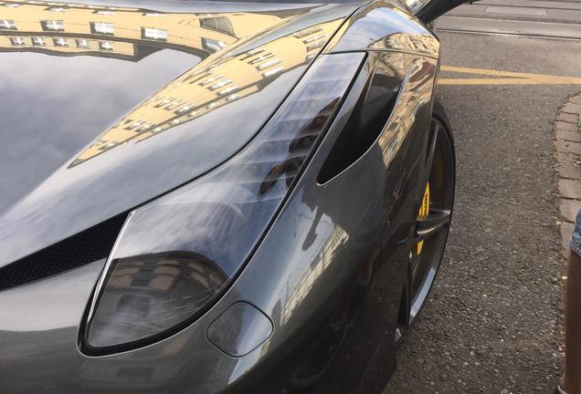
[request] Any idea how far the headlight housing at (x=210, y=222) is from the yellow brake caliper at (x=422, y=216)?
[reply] 2.4 feet
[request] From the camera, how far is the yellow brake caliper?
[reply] 6.2 feet
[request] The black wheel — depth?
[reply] 6.3 feet
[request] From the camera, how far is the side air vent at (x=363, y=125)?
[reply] 4.7 feet
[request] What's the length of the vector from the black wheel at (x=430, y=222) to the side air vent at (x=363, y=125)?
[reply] 1.8 feet
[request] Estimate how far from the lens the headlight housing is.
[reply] 4.2 feet
